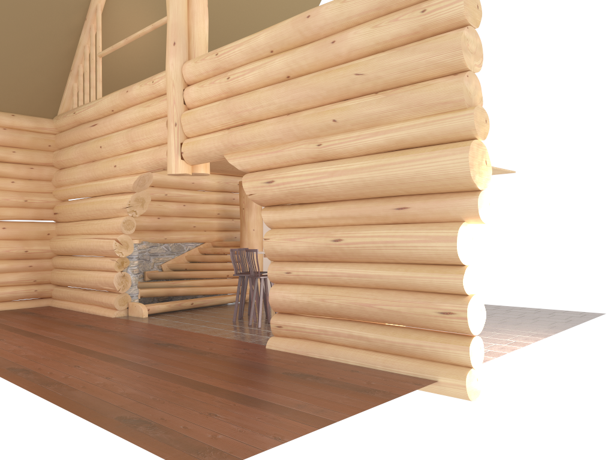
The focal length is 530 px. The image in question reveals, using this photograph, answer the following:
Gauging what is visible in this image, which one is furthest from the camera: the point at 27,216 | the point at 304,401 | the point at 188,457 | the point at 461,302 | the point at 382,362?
the point at 27,216

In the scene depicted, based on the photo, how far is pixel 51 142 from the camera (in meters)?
12.4

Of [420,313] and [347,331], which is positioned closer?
[420,313]

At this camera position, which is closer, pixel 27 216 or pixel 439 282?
pixel 439 282

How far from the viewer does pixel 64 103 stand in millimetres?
12364

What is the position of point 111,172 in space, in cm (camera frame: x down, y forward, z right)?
(-113, 1052, -386)

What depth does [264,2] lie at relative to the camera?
45.5ft

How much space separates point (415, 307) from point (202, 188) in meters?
8.77

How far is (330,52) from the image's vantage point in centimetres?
668

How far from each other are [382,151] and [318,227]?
1.35 m

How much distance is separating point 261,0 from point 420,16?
912 cm

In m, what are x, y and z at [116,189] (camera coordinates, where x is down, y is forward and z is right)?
(-0.79, 10.42, -3.73)

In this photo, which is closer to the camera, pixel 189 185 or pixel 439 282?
pixel 439 282

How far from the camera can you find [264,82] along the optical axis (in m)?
7.61

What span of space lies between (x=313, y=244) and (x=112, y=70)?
8579 mm

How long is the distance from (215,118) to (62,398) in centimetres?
469

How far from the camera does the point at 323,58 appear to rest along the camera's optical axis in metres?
6.79

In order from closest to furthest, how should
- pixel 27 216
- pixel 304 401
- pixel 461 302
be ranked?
pixel 304 401 → pixel 461 302 → pixel 27 216

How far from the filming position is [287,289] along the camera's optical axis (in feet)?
23.2

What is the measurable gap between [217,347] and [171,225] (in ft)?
19.6

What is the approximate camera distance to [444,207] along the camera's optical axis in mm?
5577

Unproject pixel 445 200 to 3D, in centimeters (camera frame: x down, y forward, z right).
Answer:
(-31, 559, 145)

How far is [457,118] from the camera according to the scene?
5437mm
